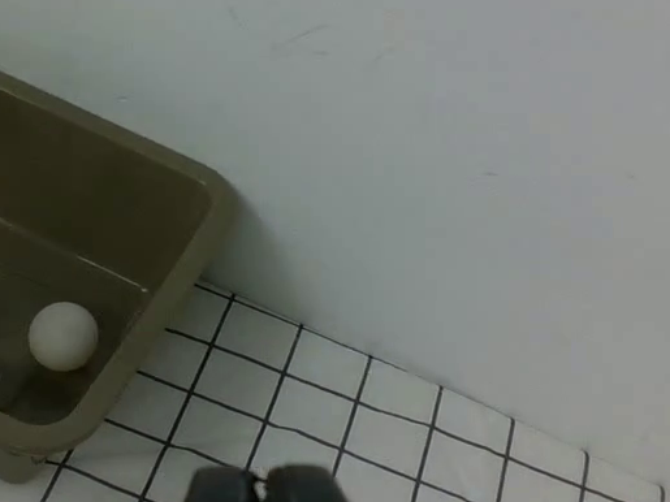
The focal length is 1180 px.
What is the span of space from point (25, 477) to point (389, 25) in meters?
0.304

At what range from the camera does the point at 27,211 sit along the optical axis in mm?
738

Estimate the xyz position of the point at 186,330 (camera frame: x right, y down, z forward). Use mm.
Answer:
(-92, 50, 730)

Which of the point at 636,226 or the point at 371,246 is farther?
the point at 371,246

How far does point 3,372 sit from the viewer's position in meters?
0.670

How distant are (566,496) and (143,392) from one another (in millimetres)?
262

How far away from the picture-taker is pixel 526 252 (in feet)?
2.196

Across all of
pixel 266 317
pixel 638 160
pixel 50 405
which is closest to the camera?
pixel 638 160

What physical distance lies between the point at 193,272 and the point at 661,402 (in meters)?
0.284

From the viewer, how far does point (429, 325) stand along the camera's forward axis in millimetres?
727

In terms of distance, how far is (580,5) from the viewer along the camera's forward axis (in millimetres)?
565

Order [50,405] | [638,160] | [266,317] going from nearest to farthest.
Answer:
[638,160] < [50,405] < [266,317]

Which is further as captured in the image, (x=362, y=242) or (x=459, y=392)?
(x=459, y=392)

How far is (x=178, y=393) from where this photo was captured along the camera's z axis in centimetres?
69.6

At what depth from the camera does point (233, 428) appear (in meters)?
0.690

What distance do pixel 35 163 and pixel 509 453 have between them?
1.121ft

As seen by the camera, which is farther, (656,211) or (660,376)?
(660,376)

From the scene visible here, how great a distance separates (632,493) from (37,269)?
1.287ft

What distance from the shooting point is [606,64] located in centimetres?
58.1

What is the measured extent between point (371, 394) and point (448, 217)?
0.133m

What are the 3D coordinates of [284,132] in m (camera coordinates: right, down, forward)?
(-0.029, -0.067, 0.667)

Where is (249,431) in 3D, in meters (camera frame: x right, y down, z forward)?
(-0.050, 0.106, 0.692)

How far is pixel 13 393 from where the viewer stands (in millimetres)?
661
